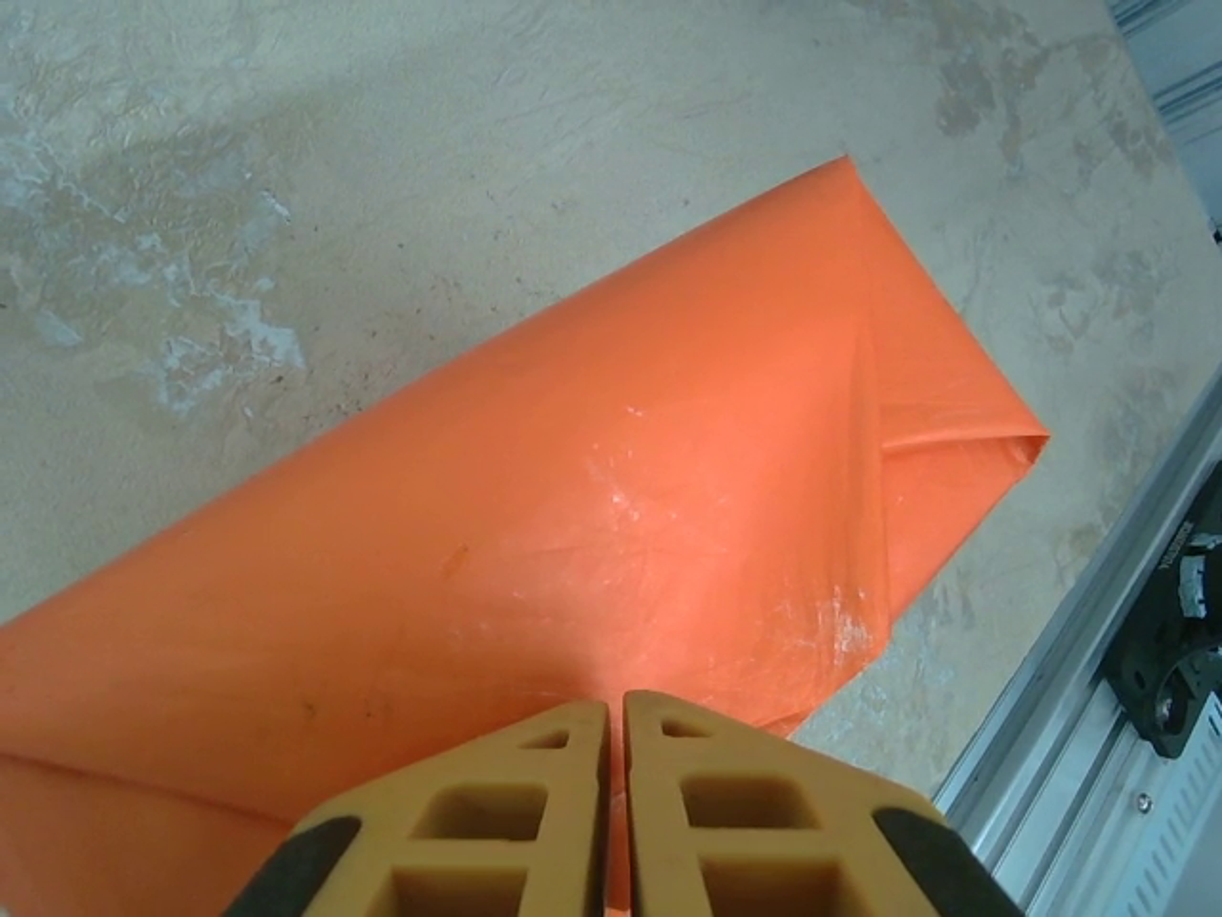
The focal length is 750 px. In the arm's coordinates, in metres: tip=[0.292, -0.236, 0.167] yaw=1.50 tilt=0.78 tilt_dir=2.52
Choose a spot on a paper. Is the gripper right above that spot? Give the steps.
Paper: at (573, 516)
Where the gripper would land: (378, 647)
Error right in the picture ≈ -0.007 m, ignoring height (the point only appears right of the landing spot because of the viewpoint)
Error up in the picture ≈ 0.026 m
Picture right, in the arm's axes = (cos(yaw), sin(yaw)) = (cos(1.50), sin(1.50)) = (0.071, 0.997)
Picture up, in the arm's axes = (-sin(yaw), cos(yaw)) = (-0.997, 0.071)
Move = error right · picture right + error up · picture up = -0.007 · (0.071, 0.997) + 0.026 · (-0.997, 0.071) = (-0.026, -0.005) m
Goal = tip + move = (0.292, -0.236) + (-0.026, -0.005) = (0.266, -0.241) m
Distance to move = √((-0.026)² + (-0.005)²) = 0.026 m
Lined up (within 0.02 m)? 0.026 ≥ 0.02, so no
